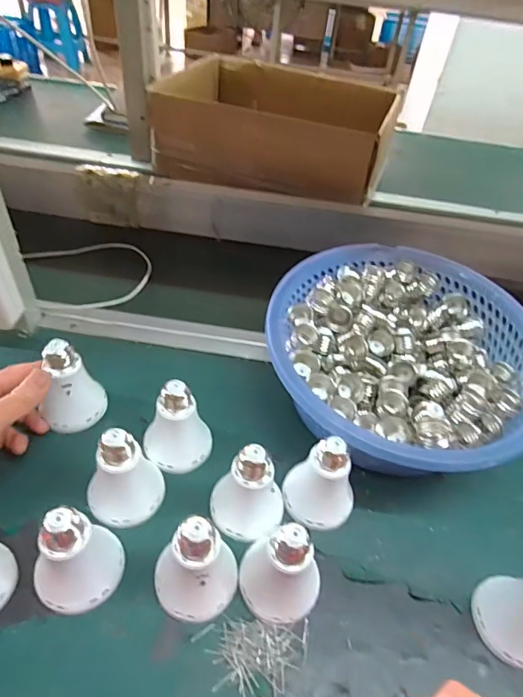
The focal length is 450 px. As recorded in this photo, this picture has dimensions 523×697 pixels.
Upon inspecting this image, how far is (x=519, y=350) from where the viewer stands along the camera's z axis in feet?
1.545

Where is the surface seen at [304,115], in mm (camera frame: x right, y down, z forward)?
(93, -499, 966)

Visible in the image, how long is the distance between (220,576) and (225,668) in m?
0.060

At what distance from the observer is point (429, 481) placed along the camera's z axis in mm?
452

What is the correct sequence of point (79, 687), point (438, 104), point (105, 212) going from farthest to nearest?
point (438, 104) > point (105, 212) > point (79, 687)

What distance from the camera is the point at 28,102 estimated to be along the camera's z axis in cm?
110.9

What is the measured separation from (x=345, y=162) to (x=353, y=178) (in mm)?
29

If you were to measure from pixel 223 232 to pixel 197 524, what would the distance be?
1.703ft

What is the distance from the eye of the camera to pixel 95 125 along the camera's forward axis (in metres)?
1.018

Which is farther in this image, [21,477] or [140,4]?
[140,4]

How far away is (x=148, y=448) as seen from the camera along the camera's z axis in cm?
43.9

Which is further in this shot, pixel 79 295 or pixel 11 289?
pixel 79 295

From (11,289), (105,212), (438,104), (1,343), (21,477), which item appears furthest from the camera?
(438,104)

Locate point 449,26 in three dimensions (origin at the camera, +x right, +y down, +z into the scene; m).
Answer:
(0.811, -1.392, 1.951)

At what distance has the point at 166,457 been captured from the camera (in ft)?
1.410

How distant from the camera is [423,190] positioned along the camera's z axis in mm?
1119

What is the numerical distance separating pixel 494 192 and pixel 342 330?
864 mm

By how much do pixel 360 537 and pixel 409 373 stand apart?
166 mm

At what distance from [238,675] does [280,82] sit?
3.268 feet

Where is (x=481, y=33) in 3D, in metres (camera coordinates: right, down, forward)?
(0.892, -1.277, 1.828)

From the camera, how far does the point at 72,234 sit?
90.6cm

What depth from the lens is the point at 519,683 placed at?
0.339 meters

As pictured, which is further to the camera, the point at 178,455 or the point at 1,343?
the point at 1,343
